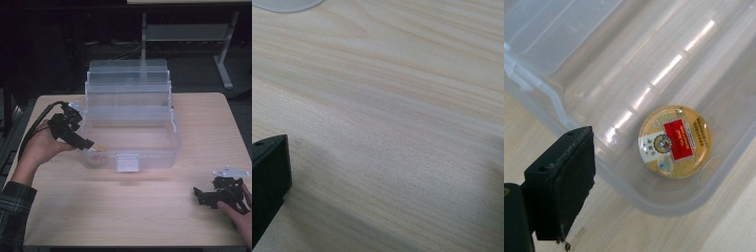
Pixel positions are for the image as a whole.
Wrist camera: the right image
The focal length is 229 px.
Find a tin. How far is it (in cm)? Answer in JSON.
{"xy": [674, 141], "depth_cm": 21.5}
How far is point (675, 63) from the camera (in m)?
0.261
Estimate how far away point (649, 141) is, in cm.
21.6
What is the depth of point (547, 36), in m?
0.280
